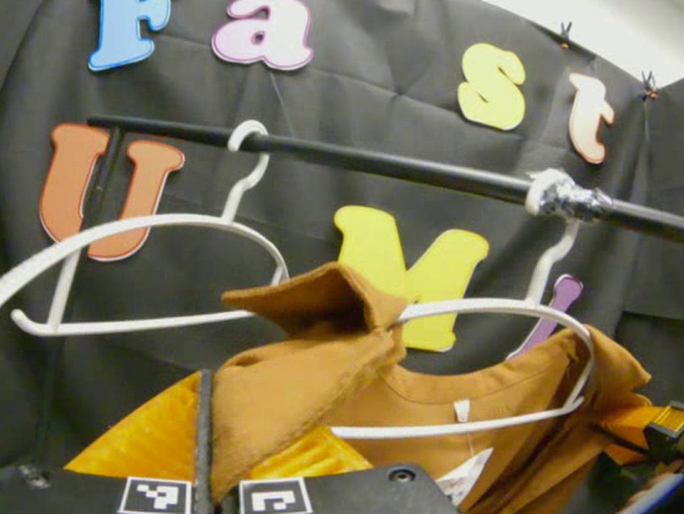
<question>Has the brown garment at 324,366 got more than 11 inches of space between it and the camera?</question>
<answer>nope</answer>
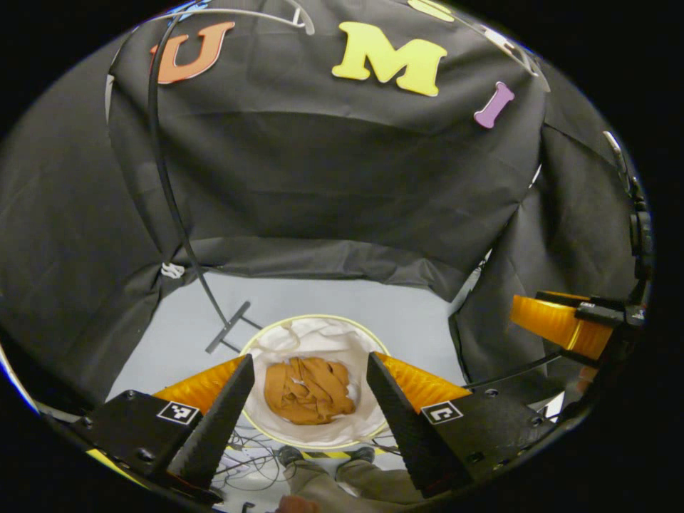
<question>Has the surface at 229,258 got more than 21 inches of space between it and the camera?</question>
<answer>yep</answer>
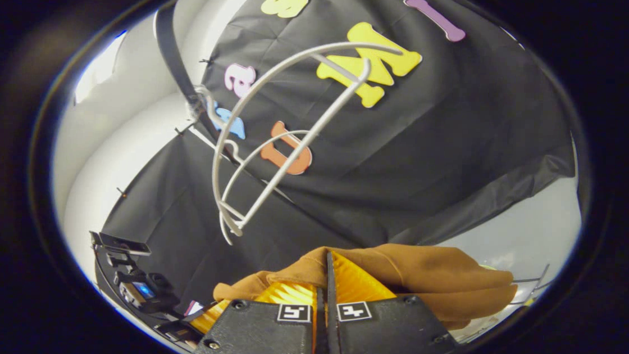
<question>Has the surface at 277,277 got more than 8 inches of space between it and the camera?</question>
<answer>nope</answer>
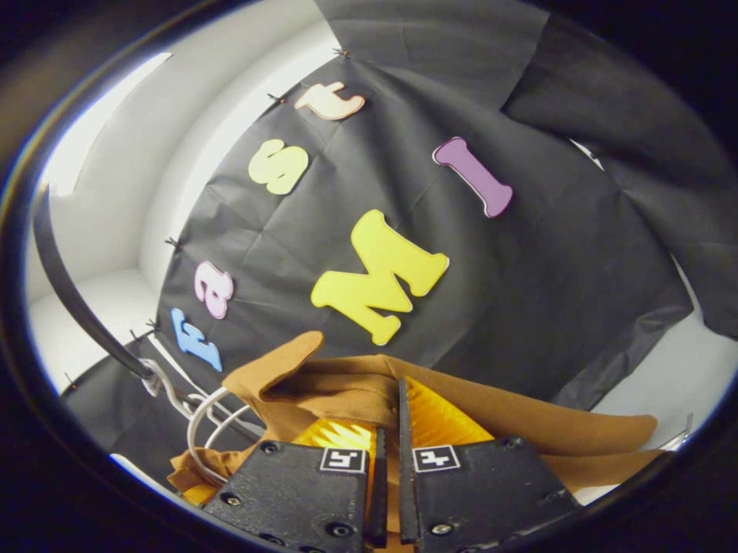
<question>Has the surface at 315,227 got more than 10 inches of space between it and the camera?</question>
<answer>yep</answer>
